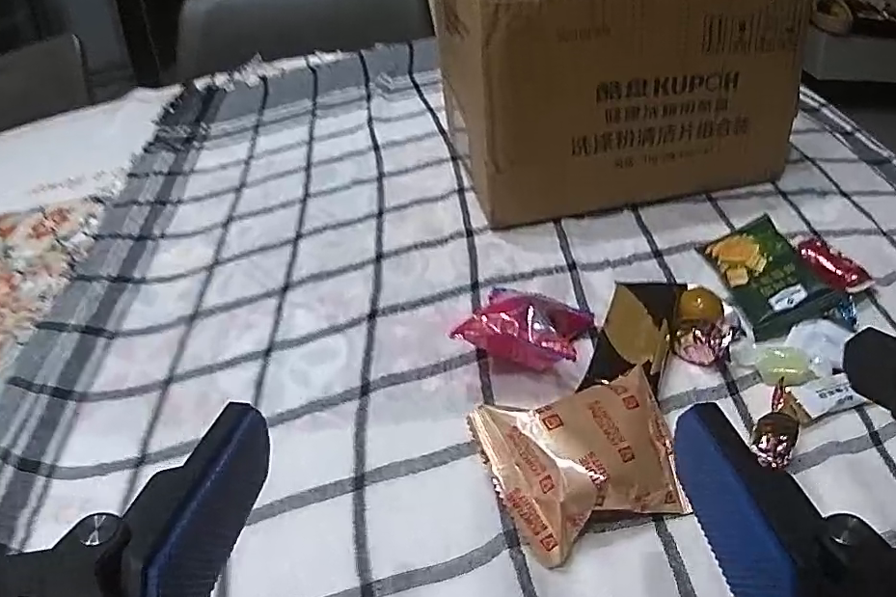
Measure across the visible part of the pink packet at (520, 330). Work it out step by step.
True size ≈ 5.0 cm
Opposite edges: (471, 314), (576, 348)
Size in pixels = √((576 - 471)² + (348 - 314)²) = 110 px
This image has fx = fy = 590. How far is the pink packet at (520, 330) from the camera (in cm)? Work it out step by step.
Distance = focal length · true size / size in pixels = 590 · 5.0 / 110 = 26.8 cm
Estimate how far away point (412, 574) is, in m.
0.205
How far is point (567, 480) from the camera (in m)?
0.200
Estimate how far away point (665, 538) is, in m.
0.208
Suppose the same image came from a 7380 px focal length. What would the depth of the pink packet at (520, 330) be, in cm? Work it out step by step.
Distance = focal length · true size / size in pixels = 7380 · 5.0 / 110 = 335.5 cm
